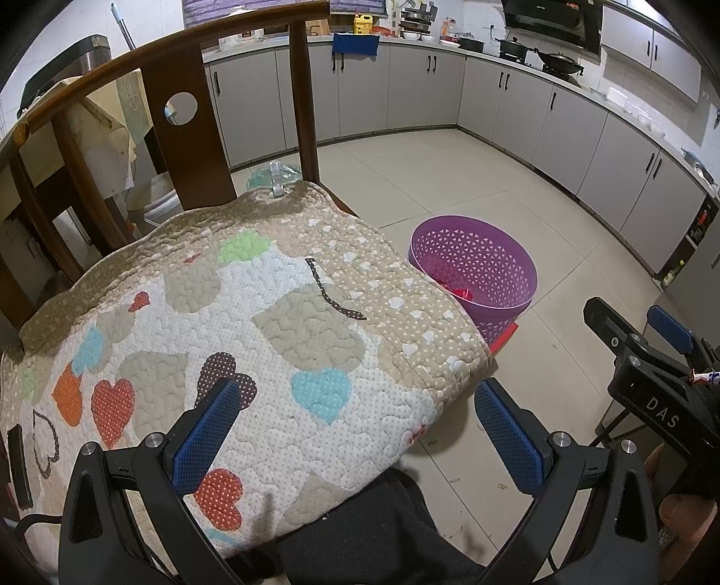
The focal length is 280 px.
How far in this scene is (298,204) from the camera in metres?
0.447

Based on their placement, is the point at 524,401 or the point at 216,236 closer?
the point at 216,236

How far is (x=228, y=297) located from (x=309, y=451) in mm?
212

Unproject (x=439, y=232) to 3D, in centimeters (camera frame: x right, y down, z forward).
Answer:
(14.5, -11.9, 46.9)

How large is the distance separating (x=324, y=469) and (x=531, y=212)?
154.9cm

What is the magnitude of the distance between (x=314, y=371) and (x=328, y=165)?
1451 mm

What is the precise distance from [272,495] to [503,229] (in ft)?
4.237

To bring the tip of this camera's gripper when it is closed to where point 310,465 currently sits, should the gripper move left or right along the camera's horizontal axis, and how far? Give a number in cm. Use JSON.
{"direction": "left", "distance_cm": 4.1}

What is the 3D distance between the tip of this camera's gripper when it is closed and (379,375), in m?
0.130

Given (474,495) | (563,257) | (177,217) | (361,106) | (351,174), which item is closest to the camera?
(177,217)

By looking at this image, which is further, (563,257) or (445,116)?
(445,116)

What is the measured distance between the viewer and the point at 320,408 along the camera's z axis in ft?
0.771

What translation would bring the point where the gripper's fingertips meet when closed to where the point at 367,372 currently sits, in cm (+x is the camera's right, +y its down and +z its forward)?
(0.9, 3.5, 12.6)

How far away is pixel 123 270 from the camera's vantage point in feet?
1.103

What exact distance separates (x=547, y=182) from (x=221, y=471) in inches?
87.58

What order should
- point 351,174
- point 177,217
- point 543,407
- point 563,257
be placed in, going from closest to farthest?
point 177,217
point 543,407
point 563,257
point 351,174

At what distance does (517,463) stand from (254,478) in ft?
0.712

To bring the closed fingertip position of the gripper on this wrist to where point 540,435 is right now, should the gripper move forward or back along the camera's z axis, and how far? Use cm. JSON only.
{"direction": "back", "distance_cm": 6.8}

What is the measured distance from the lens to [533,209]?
126.2 cm

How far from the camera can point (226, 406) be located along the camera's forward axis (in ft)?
0.298

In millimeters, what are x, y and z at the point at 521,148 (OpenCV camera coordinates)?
(1218, -1128, 1575)

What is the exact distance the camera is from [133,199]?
756 mm

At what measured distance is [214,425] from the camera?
0.262 feet

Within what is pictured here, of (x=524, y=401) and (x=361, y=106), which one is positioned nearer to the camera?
(x=524, y=401)

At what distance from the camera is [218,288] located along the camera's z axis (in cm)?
33.2

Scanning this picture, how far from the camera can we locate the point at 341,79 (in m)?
1.304

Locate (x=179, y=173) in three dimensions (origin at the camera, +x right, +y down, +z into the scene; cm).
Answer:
(-27.3, -19.3, 32.7)
